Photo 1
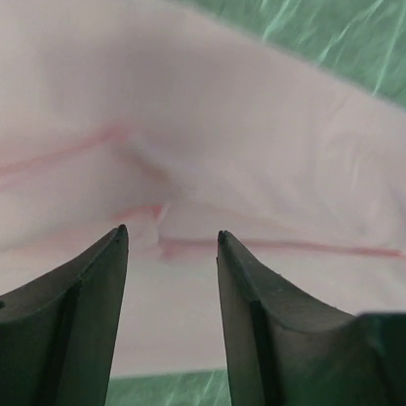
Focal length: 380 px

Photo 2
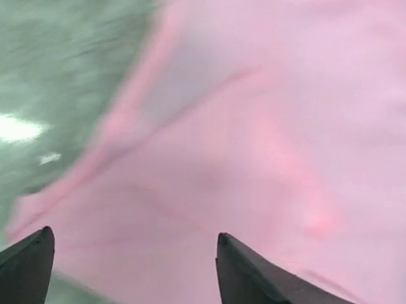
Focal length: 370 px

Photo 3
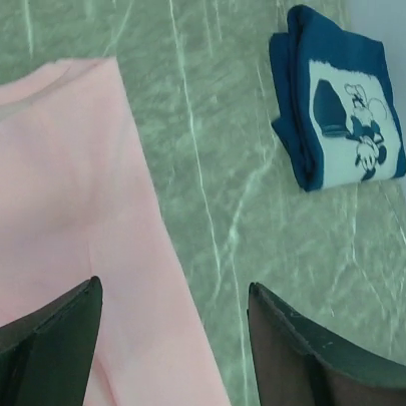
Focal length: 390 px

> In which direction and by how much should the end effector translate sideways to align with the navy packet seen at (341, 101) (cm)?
right 19.5
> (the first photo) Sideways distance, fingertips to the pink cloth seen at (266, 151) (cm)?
right 5.8
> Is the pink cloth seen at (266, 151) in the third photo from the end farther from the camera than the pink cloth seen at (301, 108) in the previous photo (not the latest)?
no
